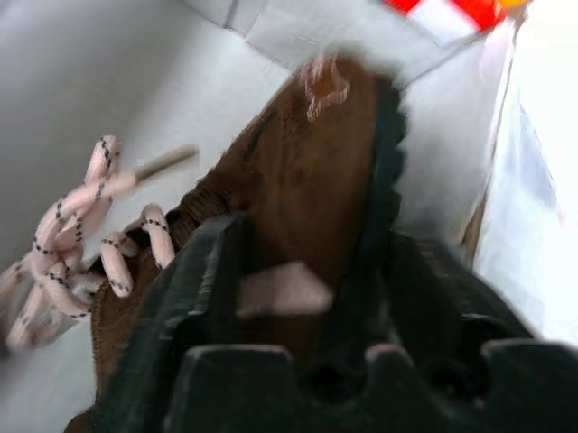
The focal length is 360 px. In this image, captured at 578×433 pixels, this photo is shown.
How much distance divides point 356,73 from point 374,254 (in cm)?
5.0

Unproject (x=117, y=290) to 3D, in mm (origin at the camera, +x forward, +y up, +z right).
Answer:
(104, -22, -49)

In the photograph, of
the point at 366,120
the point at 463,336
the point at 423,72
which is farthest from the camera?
the point at 423,72

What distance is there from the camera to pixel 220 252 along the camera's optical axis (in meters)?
0.079

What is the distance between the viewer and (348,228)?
0.089 meters

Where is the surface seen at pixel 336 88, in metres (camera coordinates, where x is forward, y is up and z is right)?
(0.099, 0.035, 0.014)

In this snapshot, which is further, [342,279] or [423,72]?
[423,72]

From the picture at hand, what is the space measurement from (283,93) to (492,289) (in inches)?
3.29

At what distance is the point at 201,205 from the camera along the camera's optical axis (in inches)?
4.75

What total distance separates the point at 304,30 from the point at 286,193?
5.97 inches

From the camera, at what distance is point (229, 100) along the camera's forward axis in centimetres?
20.6

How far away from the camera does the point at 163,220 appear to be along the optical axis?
0.372ft

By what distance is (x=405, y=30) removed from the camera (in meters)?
0.195

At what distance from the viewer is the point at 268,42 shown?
0.717 ft

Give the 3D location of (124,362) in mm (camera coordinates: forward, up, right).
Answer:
(60, -25, -27)

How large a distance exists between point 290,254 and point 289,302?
0.012 metres

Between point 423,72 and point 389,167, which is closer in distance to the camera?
point 389,167

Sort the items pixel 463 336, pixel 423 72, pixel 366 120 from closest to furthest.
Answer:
1. pixel 463 336
2. pixel 366 120
3. pixel 423 72

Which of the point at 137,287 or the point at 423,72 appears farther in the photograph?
the point at 423,72

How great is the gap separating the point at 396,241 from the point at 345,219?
0.014 metres

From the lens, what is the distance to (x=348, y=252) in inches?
3.47

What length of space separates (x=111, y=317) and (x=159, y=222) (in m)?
0.032

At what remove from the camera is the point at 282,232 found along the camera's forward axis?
0.313ft
